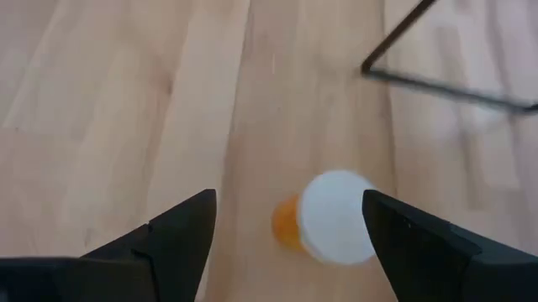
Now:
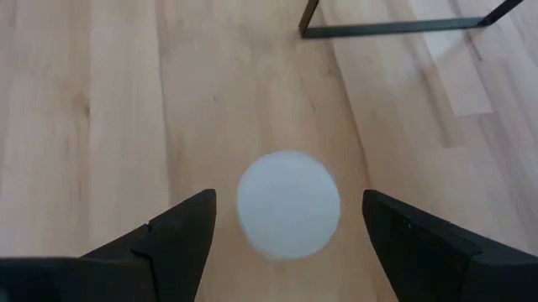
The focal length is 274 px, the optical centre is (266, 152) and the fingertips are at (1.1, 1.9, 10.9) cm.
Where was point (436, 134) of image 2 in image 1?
[467, 195]
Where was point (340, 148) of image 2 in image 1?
[377, 183]
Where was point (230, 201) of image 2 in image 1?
[274, 209]
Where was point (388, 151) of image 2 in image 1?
[420, 198]
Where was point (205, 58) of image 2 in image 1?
[279, 72]
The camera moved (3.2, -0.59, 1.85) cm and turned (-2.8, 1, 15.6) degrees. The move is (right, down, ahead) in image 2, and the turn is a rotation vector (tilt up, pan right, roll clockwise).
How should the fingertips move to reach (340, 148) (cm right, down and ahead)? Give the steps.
Match in image 1: (377, 183)
Lens distortion: small
Corrected for the turn = (377, 183) rotated by (2.8, -1, -15.6) degrees = (374, 139)
Shift in x = 374 - 340 = 34 px
Pixels from centre = 374 - 266 = 108 px
Depth = (focal length * move right - pixels from centre * move ahead) / shift = (274 * 3.2 - 108 * 1.85) / 34 = (876.8 - 199.8) / 34 = 677 / 34 = 19.9 cm
Right of the camera = (x - centre x) * depth / focal length = (340 - 266) * 19.9 / 274 = 5.4 cm
Down from the camera = (y - centre y) * depth / focal length = (148 - 152) * 19.9 / 274 = -0.3 cm
From the fingertips = (right, down, depth) - fingertips = (5.4, -0.3, 19.9) - (1.1, 1.9, 10.9) = (4.3, -2.2, 9.0) cm
Is that point where the fingertips would close? no
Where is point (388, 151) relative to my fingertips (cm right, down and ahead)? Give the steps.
Match in image 1: (420, 198)
Lens distortion: small
Corrected for the turn = (420, 198) rotated by (2.8, -1, -15.6) degrees = (418, 142)
Shift in x = 418 - 388 = 30 px
Pixels from centre = 418 - 266 = 152 px
Depth = (focal length * move right - pixels from centre * move ahead) / shift = (274 * 3.2 - 152 * 1.85) / 30 = (876.8 - 281.2) / 30 = 595.6 / 30 = 19.9 cm
Right of the camera = (x - centre x) * depth / focal length = (388 - 266) * 19.9 / 274 = 8.9 cm
Down from the camera = (y - centre y) * depth / focal length = (151 - 152) * 19.9 / 274 = -0.1 cm
From the fingertips = (right, down, depth) - fingertips = (8.9, -0.1, 19.9) - (1.1, 1.9, 10.9) = (7.8, -2.0, 9.0) cm
Is that point where the fingertips would close? no
